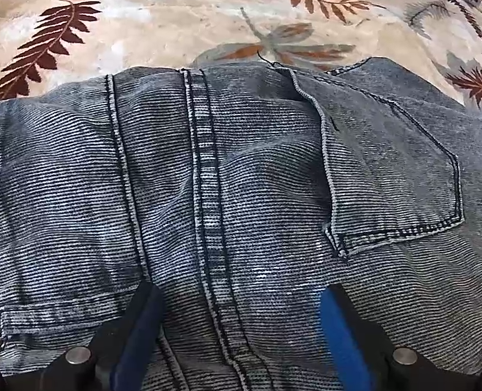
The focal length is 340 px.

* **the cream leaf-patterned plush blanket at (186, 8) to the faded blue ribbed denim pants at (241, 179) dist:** 23 centimetres
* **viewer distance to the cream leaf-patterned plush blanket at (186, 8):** 28 centimetres
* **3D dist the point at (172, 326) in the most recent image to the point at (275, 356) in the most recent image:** 4 centimetres
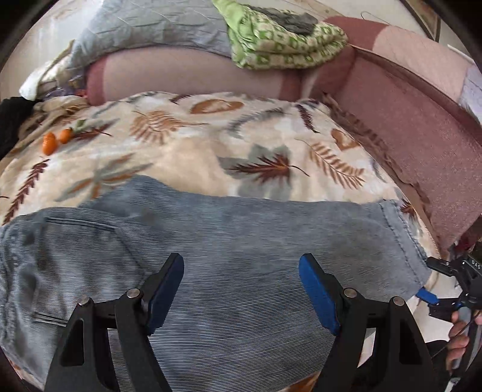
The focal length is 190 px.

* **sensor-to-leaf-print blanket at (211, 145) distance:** 27 centimetres
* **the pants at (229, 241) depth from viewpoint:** 18 centimetres
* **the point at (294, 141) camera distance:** 35 centimetres
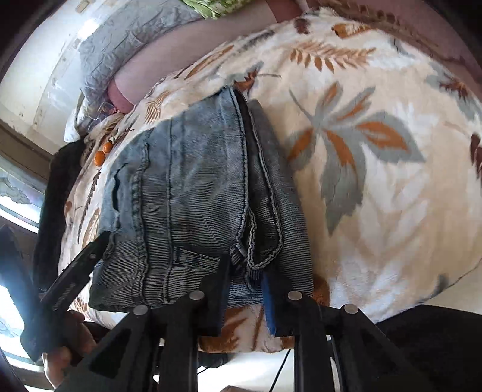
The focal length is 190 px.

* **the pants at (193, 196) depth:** 13 centimetres
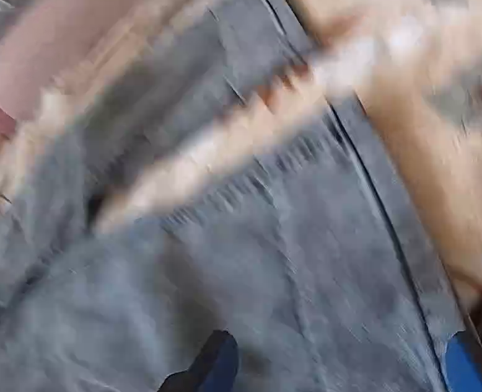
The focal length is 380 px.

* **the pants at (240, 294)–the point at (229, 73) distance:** 17 centimetres
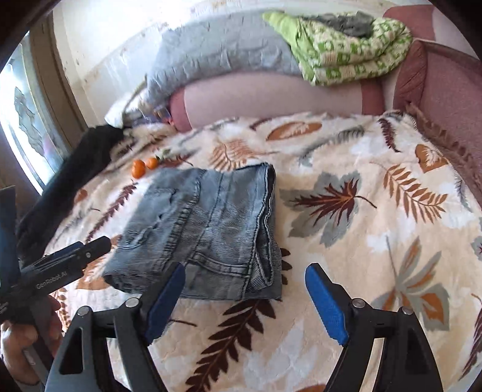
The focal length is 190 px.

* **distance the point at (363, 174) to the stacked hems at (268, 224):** 20 centimetres
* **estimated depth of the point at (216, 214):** 23 centimetres
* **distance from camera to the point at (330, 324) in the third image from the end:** 6 centimetres
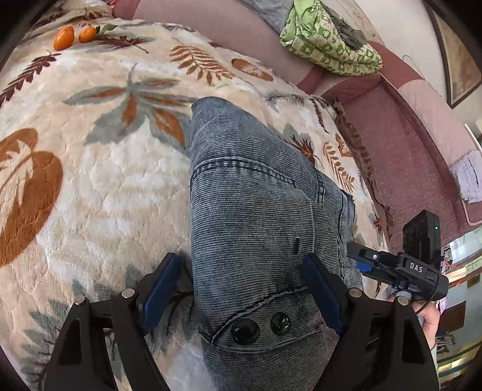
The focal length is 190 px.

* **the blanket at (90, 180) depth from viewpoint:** 10 centimetres
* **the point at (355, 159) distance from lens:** 55 centimetres
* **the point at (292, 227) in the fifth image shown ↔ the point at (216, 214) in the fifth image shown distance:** 10 centimetres
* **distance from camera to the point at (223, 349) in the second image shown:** 10 centimetres
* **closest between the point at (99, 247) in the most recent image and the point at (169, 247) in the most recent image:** the point at (99, 247) in the most recent image
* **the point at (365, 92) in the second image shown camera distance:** 47 centimetres
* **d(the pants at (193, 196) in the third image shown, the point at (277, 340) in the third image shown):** 12 centimetres
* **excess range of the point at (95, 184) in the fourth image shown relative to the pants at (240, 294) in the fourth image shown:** 10 centimetres
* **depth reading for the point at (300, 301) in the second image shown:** 14 centimetres
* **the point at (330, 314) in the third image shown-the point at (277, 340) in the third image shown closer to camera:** the point at (330, 314) in the third image shown
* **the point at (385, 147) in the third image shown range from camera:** 11 centimetres
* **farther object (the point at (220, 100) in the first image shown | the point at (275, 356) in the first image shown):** the point at (220, 100) in the first image shown
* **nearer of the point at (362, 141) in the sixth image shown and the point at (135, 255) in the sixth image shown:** the point at (135, 255) in the sixth image shown
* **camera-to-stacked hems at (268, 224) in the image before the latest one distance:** 20 centimetres
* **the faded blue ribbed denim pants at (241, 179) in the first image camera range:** 13 centimetres
